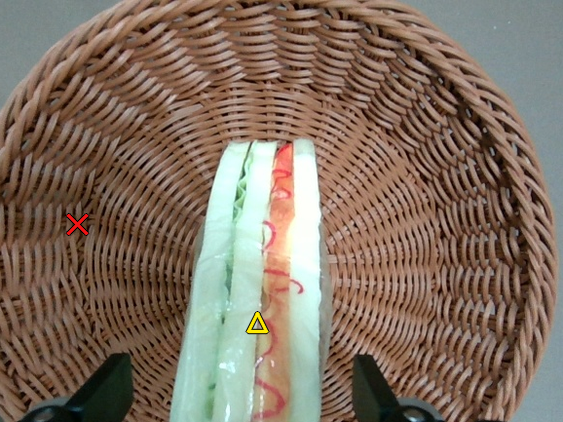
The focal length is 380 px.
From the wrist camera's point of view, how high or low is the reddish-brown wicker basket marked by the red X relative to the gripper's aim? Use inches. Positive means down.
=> -2
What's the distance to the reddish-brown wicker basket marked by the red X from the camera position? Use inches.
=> 9
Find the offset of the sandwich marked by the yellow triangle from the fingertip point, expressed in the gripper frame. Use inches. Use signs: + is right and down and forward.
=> +0, -1, -1
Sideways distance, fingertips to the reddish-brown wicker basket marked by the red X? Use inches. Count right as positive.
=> -4
